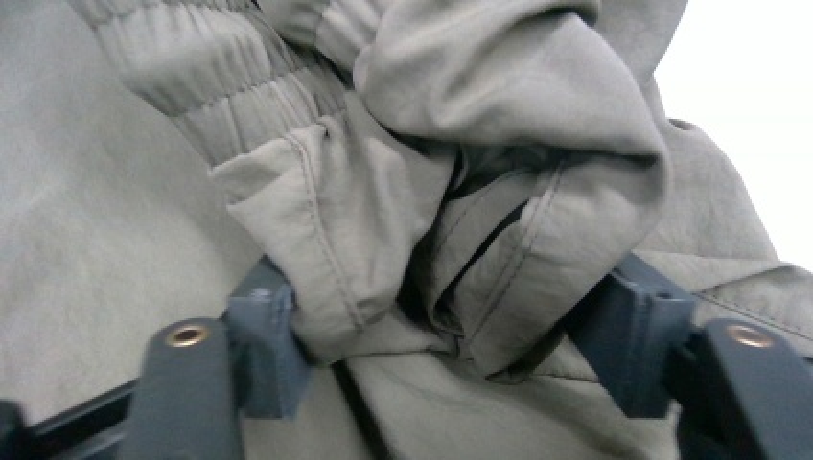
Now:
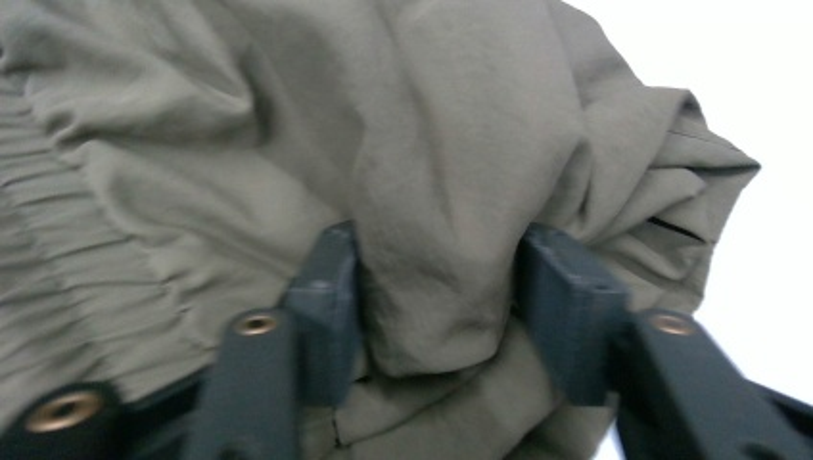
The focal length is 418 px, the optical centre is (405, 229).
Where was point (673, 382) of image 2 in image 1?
on the gripper
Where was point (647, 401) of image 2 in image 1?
on the gripper
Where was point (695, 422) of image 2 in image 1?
on the gripper
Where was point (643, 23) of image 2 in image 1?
[755, 145]
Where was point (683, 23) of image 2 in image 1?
[792, 158]
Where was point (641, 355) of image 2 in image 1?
on the gripper
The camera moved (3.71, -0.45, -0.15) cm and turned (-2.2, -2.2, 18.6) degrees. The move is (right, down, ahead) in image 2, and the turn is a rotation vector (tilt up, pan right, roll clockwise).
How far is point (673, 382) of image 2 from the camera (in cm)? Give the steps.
Same point in image 1: it moves with the camera, so can't triangulate
Estimated depth ≈ 5.5 cm
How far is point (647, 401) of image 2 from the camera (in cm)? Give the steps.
Same point in image 1: it moves with the camera, so can't triangulate
Estimated depth ≈ 6.0 cm
